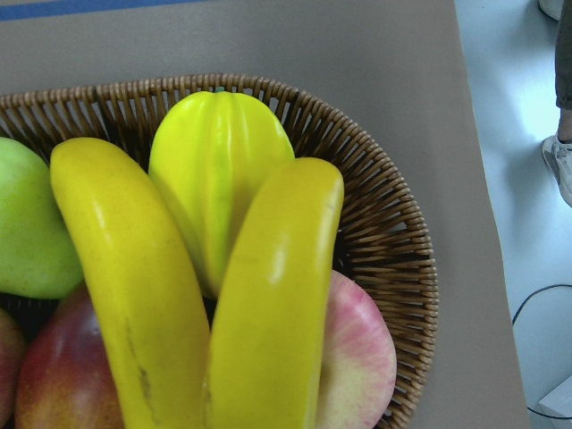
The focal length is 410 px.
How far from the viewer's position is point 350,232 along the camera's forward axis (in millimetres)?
241

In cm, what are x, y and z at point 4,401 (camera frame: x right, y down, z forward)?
(-12.6, 8.4, 18.3)

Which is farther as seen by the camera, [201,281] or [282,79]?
[282,79]

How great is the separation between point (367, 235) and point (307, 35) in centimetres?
13.7

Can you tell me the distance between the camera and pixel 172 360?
156mm

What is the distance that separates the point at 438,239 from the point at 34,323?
0.237 m

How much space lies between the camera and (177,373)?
156mm

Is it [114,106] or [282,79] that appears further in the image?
[282,79]

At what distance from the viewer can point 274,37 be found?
10.53 inches

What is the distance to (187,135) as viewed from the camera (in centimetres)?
18.4

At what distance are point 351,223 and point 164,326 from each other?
12.4 centimetres

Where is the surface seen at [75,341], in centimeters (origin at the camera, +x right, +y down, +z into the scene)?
(-9.2, 5.6, 18.0)

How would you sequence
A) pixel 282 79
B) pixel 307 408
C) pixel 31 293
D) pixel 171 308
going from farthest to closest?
pixel 282 79 → pixel 31 293 → pixel 171 308 → pixel 307 408

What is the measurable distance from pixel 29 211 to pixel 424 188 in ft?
0.718

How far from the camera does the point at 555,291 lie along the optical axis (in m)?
1.119

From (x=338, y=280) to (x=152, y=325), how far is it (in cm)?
8.0

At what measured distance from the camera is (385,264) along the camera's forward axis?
230mm

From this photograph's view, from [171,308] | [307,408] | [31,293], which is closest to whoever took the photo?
[307,408]

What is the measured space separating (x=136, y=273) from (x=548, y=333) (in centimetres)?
125.6

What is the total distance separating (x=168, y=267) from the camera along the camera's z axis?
16.1cm

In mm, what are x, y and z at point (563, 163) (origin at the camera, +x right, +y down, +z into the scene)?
(701, -126, 1039)

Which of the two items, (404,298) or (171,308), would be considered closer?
(171,308)

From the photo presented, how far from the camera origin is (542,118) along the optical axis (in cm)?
115.8
